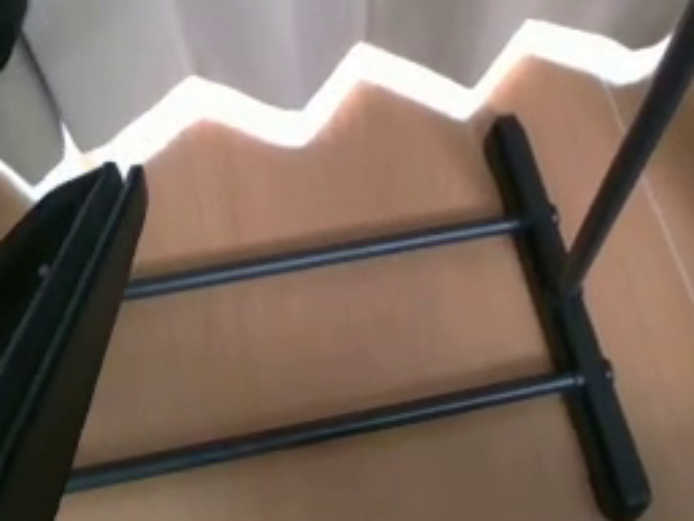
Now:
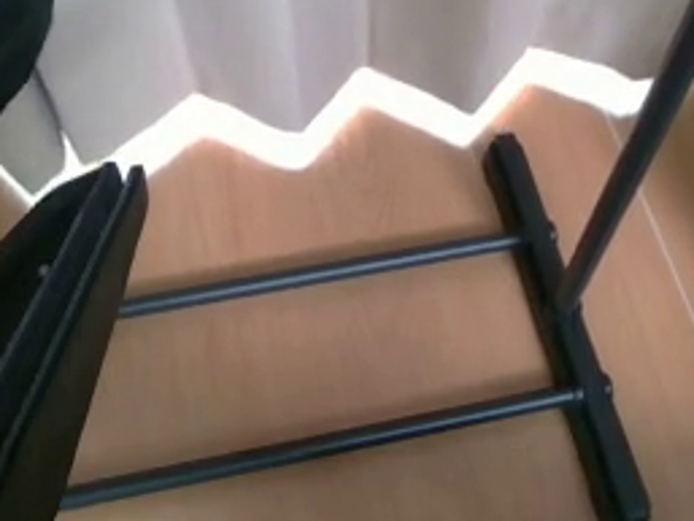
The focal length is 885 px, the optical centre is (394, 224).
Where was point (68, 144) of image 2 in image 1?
[67, 132]
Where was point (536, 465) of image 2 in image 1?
[535, 450]
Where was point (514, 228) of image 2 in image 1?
[515, 210]
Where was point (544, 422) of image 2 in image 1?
[544, 407]
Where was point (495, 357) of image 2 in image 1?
[495, 342]
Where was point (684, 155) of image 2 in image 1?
[688, 134]
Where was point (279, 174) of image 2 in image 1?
[278, 153]
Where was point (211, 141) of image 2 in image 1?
[210, 122]
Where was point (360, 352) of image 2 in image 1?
[359, 335]
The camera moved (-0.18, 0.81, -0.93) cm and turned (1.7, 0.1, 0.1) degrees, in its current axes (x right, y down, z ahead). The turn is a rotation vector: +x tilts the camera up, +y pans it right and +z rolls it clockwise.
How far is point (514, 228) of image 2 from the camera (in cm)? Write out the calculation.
Match in image 1: (515, 210)
Lens distortion: small
Without the rotation = (515, 210) rotated by (-1.7, -0.1, -0.1) degrees = (513, 236)
Disparity in y = 236 - 228 = 8 px, too small to triangulate
Estimated depth: about 89.4 cm
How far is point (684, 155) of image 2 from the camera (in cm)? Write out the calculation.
Match in image 1: (688, 134)
Lens distortion: small
Without the rotation = (688, 134) rotated by (-1.7, -0.1, -0.1) degrees = (685, 160)
Disparity in y = 160 - 155 = 5 px, too small to triangulate
Estimated depth: about 98.3 cm
